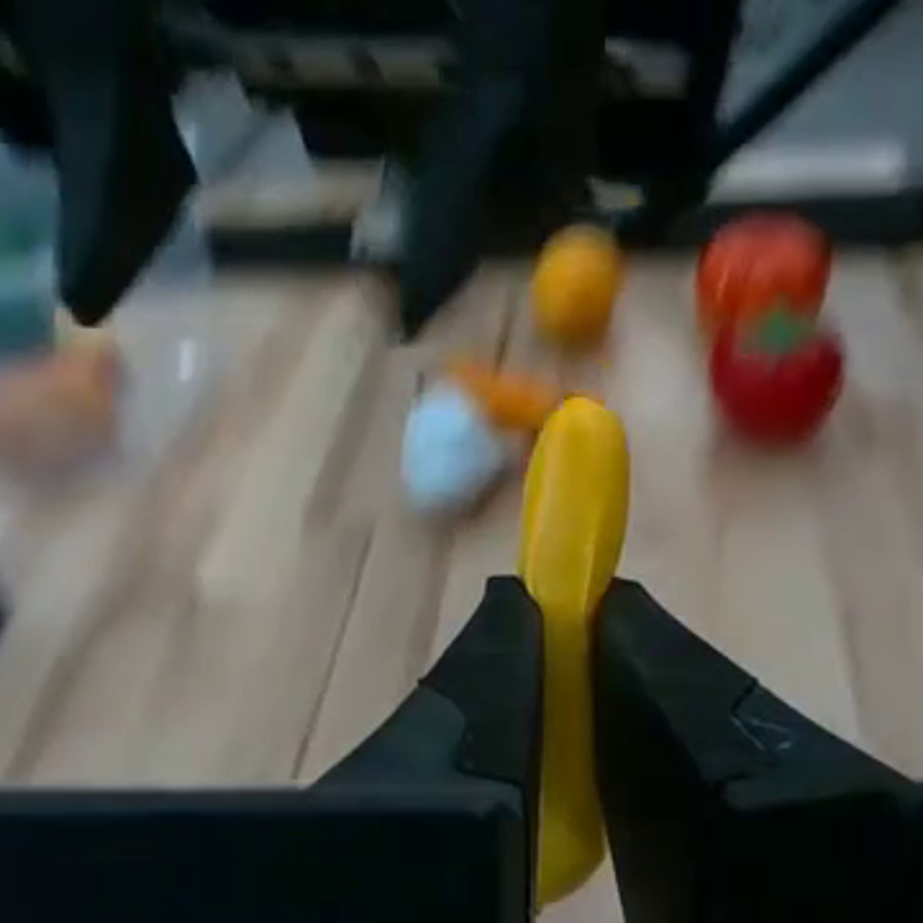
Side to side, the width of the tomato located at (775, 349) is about 64 mm.
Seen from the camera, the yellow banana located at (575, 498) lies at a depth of 100 mm.
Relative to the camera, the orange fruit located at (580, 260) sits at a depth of 524 mm.
